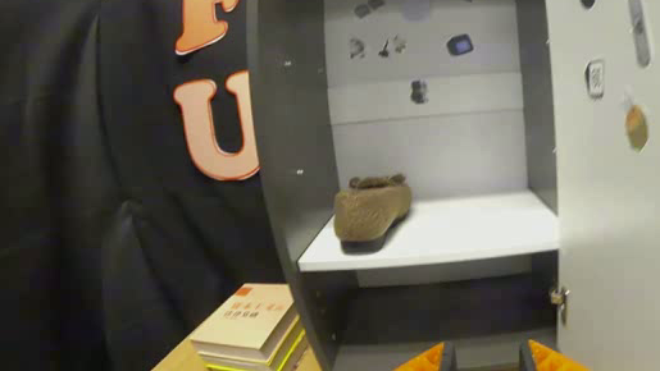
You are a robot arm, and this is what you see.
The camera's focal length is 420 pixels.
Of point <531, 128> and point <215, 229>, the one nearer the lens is point <531, 128>.
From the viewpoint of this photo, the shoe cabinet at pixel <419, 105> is 71.4 centimetres away.
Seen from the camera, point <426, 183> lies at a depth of 74.1 centimetres.
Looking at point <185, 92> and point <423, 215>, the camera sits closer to point <423, 215>.
